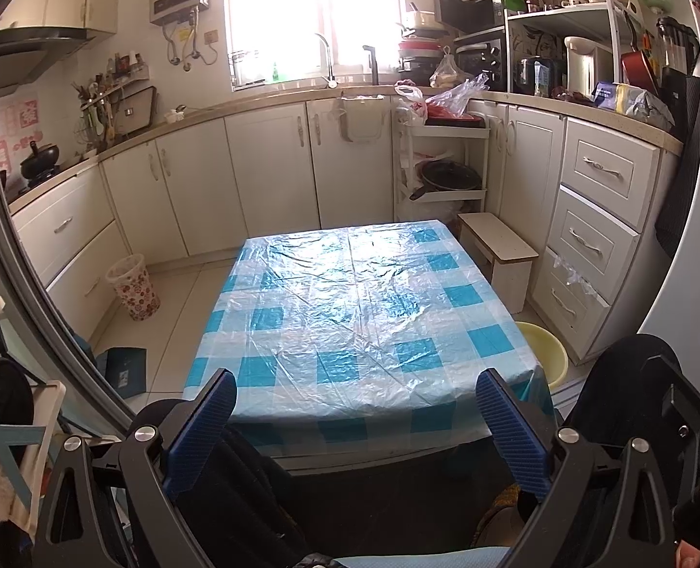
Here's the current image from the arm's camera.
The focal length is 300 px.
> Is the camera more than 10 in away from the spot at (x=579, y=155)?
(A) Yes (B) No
A
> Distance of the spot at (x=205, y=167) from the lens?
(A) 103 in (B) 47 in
B
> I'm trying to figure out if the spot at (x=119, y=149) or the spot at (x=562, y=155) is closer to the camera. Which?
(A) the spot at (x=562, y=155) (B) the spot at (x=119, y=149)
A
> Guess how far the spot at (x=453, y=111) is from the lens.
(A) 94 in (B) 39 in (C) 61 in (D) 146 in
B
